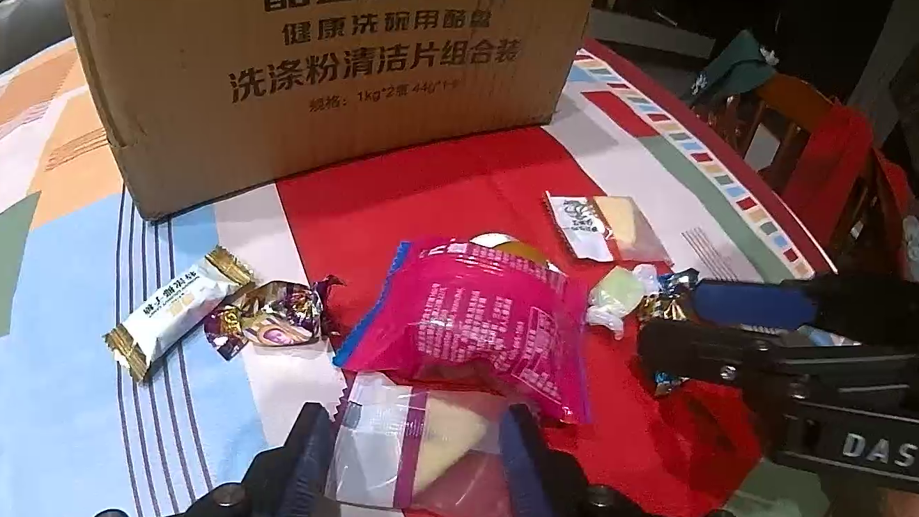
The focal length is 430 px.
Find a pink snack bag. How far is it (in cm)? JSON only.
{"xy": [463, 312], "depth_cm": 12.0}
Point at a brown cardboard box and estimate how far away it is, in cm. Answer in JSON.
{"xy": [278, 7], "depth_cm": 11.5}
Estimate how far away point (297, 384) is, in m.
0.132
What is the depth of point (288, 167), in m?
0.179
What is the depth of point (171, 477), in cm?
10.9
